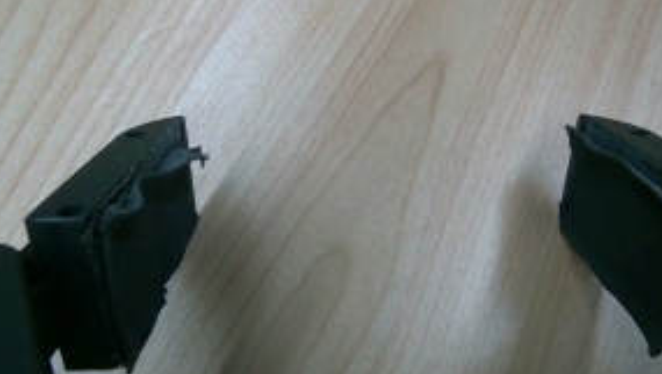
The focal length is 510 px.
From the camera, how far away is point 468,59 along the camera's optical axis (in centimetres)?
11.4

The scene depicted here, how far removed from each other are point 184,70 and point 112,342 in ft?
0.22

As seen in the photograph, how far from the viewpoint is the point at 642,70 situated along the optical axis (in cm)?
11.1

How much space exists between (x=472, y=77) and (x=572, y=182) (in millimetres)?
37

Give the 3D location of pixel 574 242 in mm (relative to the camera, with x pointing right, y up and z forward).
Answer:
(46, -11, 95)

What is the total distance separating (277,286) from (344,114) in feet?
0.13

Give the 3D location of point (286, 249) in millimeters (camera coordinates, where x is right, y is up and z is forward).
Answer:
(-9, -12, 102)

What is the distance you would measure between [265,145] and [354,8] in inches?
1.61

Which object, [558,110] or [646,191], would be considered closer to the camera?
[646,191]

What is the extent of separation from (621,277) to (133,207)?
0.07 m

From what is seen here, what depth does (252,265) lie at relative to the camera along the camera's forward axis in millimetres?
101

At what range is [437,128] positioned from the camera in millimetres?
109

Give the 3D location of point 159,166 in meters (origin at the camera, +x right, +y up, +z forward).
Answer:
(-0.027, 0.003, 0.080)

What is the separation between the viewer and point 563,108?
0.11 m

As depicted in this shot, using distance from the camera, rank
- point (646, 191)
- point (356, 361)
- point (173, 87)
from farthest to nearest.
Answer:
point (173, 87)
point (356, 361)
point (646, 191)

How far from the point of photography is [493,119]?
0.358 ft

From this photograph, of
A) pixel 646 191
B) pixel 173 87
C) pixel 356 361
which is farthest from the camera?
pixel 173 87

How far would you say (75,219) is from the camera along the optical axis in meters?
0.06

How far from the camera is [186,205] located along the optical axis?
88 millimetres

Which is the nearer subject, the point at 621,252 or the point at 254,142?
the point at 621,252

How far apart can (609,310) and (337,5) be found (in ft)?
0.29

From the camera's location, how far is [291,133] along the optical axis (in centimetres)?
11.0

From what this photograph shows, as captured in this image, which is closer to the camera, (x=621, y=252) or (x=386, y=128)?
(x=621, y=252)
